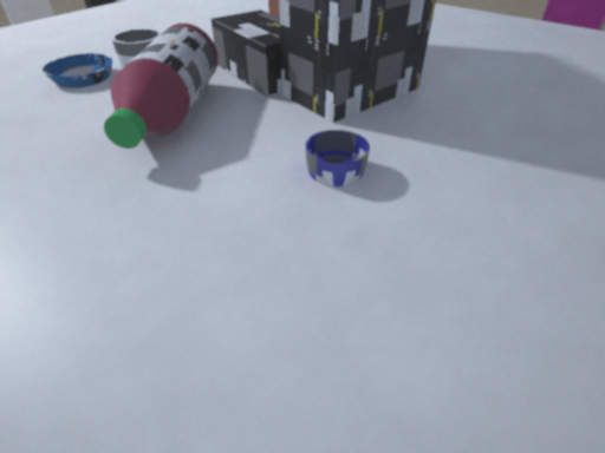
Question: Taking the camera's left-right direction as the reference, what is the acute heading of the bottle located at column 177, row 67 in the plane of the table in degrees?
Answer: 85

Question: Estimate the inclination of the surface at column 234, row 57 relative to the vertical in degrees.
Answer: 0

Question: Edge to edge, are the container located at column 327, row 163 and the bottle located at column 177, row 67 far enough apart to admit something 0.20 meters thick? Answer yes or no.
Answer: no

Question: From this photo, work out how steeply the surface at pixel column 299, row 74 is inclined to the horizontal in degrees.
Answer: 90

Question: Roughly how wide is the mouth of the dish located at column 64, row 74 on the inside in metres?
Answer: 0.08

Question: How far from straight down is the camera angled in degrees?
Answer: 49

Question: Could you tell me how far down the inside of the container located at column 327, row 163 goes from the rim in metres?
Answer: 0.02

